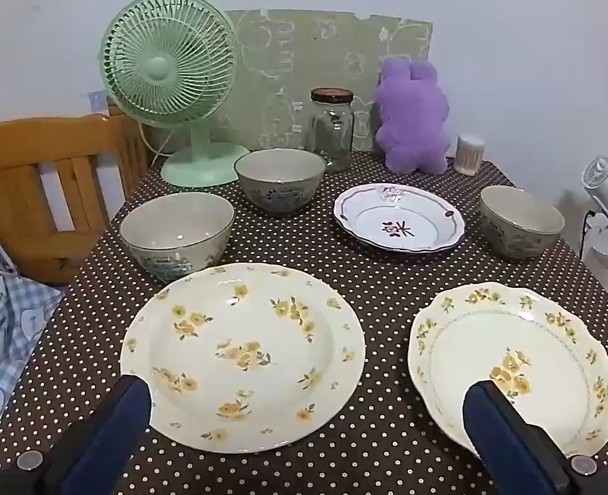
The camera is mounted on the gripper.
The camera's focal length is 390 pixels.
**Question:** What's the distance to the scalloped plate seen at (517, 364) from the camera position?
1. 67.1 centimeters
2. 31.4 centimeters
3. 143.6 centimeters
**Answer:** 2

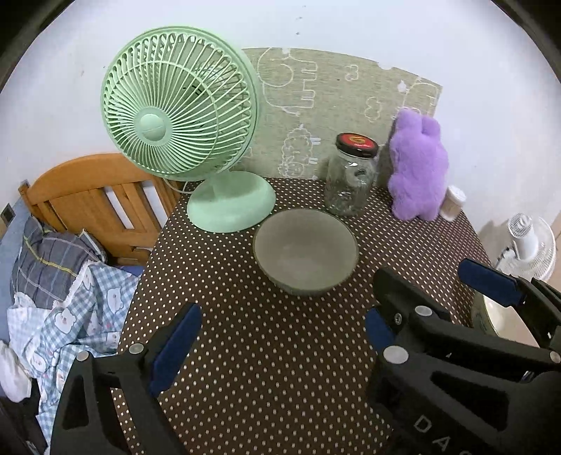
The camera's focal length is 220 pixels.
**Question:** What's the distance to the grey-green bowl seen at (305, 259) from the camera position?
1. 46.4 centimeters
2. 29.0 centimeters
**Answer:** 2

